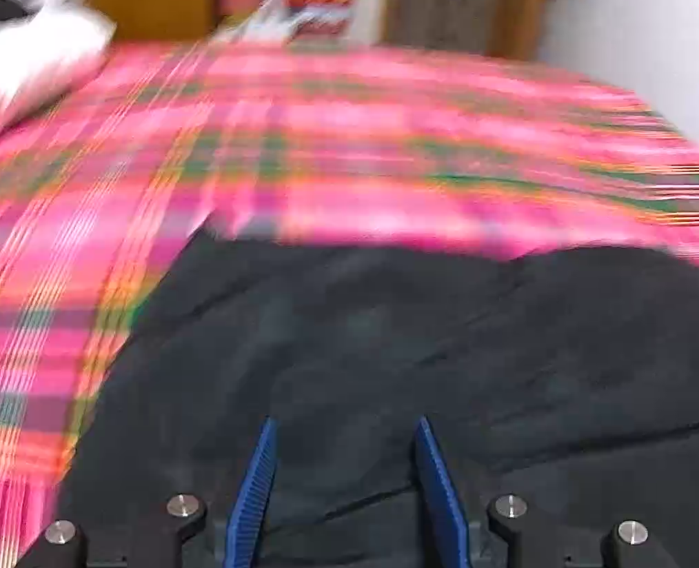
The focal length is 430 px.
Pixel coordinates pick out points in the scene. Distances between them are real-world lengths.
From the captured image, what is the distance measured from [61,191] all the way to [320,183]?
0.271m

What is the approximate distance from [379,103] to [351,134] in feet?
0.443

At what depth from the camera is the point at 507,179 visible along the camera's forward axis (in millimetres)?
453

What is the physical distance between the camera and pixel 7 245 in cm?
28.8

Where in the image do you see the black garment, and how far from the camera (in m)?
(486, 365), 0.151 m

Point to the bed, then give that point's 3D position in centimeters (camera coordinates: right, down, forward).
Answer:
(3, 289), at (-27.3, -0.1, 25.1)

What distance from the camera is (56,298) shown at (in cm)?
25.3

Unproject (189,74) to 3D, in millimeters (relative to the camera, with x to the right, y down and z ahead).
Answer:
(-283, -381, 655)

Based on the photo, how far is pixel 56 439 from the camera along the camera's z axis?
0.183m

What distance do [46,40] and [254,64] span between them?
15.84 inches

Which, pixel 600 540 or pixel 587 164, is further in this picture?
pixel 587 164

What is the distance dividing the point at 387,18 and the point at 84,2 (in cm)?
177.7

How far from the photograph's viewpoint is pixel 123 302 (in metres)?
0.260

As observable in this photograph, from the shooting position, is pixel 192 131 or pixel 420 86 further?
pixel 420 86

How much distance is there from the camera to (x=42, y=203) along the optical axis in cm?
33.7

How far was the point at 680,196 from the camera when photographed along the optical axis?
1.651 feet

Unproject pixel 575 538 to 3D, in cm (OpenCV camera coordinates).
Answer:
(4.5, 4.9, 6.3)

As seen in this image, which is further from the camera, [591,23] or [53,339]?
[591,23]

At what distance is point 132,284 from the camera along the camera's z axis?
0.894ft
